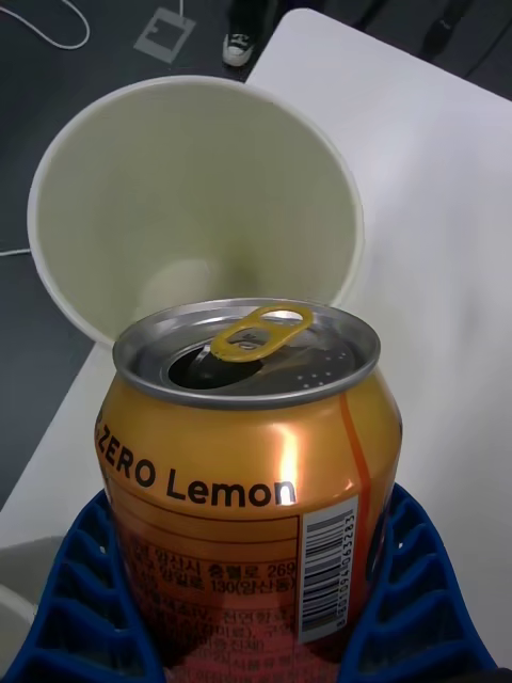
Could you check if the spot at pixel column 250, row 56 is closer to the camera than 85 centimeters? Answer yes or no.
no
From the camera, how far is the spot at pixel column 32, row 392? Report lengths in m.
1.144 meters
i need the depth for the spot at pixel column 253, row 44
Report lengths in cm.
154.9 centimeters
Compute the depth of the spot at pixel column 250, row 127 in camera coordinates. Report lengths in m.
0.312 meters
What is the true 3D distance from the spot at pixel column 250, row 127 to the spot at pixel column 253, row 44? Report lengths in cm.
156.3 centimeters
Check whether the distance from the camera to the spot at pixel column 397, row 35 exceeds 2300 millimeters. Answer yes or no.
no
